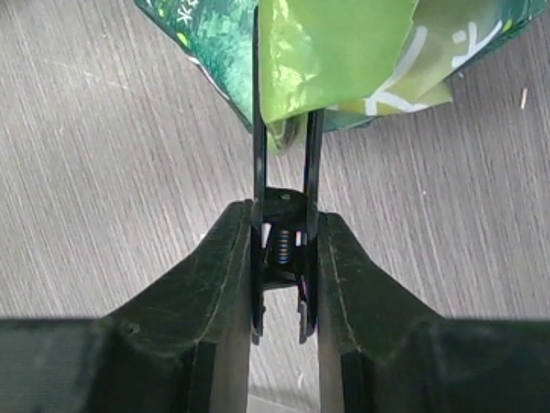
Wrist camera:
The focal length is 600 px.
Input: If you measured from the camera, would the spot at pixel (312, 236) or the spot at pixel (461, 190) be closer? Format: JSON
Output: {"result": "spot at pixel (312, 236)"}
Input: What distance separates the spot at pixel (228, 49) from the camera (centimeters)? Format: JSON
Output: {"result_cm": 16.4}
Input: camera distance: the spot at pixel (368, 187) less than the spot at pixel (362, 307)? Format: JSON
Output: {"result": false}
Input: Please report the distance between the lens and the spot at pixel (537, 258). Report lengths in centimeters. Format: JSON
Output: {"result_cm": 30.5}
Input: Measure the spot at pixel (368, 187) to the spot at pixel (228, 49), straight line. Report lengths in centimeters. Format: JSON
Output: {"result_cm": 15.5}
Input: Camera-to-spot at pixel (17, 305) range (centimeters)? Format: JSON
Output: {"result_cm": 33.5}
